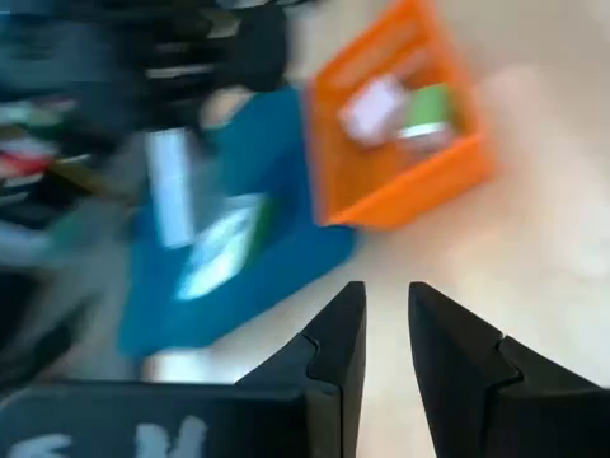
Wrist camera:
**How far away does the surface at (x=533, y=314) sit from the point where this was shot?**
0.208 m.

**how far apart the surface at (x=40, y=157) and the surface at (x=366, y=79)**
2.229 m.

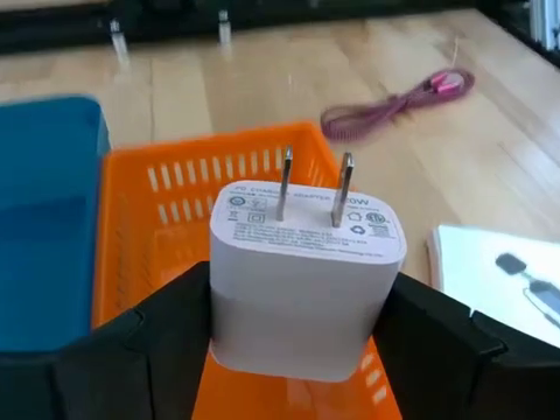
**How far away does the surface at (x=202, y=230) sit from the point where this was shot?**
0.225 m.

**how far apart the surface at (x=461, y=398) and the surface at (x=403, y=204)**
0.192 m.

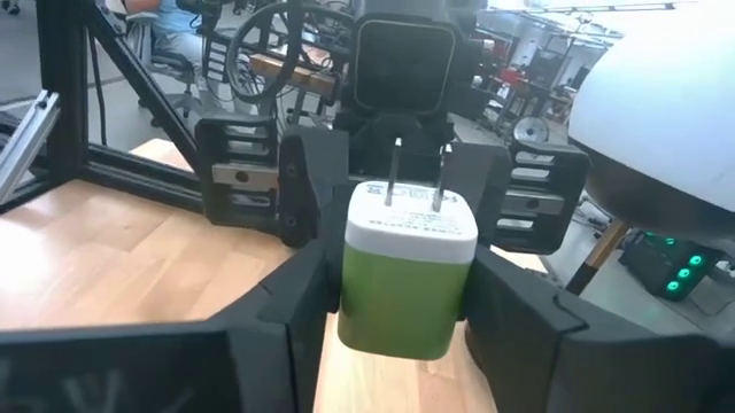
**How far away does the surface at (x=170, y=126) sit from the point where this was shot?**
0.455 m.

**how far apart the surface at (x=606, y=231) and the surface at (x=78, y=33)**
0.610 m.

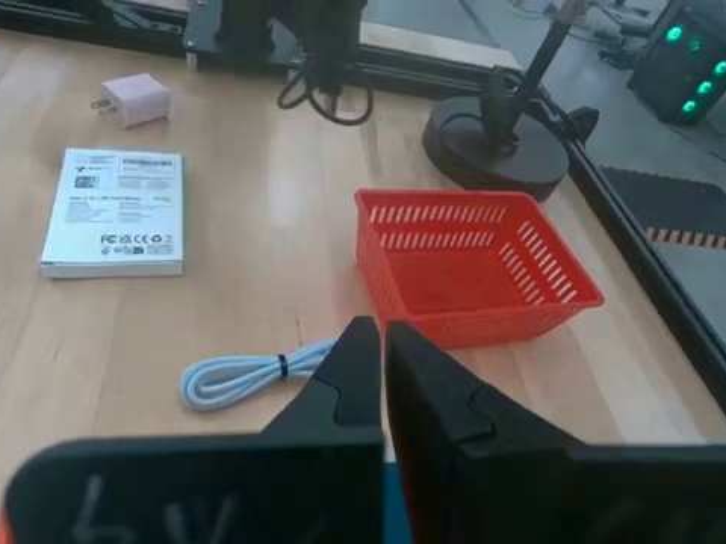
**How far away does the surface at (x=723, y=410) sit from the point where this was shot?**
0.370 m.

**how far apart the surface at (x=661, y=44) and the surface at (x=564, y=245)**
3.582 m.

